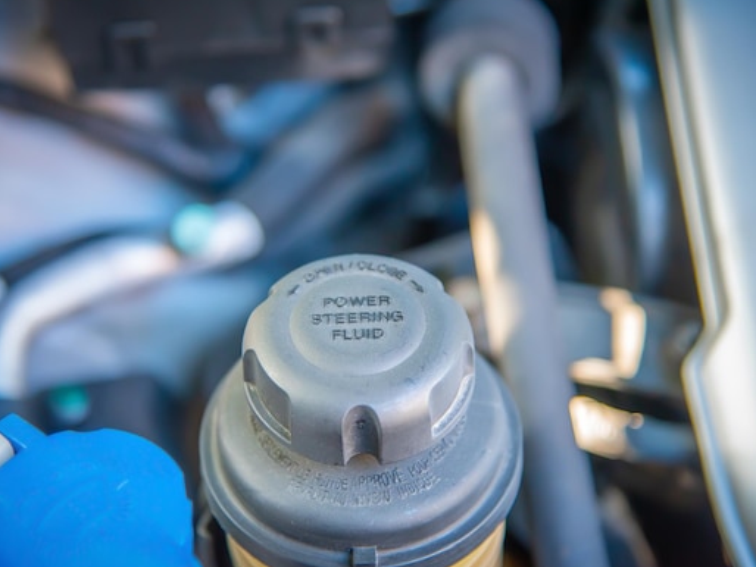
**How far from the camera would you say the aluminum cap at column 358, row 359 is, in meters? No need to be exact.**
0.29 meters.

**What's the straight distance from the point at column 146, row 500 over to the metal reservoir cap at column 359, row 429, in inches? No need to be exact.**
2 inches.

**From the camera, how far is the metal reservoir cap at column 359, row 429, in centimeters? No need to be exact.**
29 centimeters.

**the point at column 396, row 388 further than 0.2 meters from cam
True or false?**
True.

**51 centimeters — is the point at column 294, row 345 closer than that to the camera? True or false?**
True.

